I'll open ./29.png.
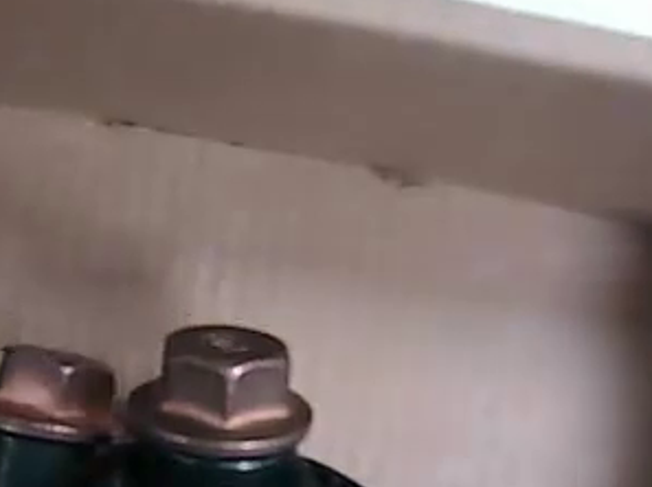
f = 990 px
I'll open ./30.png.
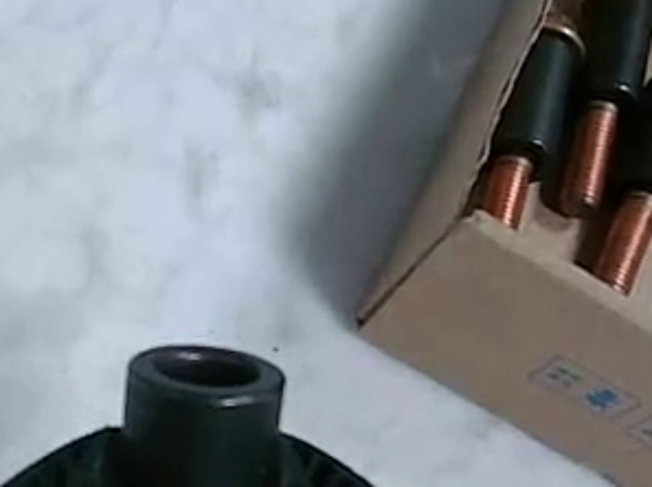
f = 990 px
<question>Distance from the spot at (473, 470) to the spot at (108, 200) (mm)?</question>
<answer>100 mm.</answer>
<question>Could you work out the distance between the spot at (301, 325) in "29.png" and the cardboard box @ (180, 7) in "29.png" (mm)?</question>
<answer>57 mm.</answer>
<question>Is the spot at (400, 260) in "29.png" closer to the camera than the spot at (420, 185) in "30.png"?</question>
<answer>Yes.</answer>
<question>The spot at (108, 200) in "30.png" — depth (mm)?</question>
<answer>224 mm.</answer>
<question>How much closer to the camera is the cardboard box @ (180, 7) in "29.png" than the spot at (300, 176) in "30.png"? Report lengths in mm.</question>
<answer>143 mm.</answer>
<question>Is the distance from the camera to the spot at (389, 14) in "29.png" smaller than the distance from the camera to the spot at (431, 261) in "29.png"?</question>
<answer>Yes.</answer>
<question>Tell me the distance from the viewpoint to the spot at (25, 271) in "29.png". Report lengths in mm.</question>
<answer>136 mm.</answer>
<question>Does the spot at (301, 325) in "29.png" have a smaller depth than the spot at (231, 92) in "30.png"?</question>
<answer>Yes.</answer>
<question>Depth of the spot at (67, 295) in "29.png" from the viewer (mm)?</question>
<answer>136 mm.</answer>
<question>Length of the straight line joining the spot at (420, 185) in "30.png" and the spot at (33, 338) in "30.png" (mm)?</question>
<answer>101 mm.</answer>
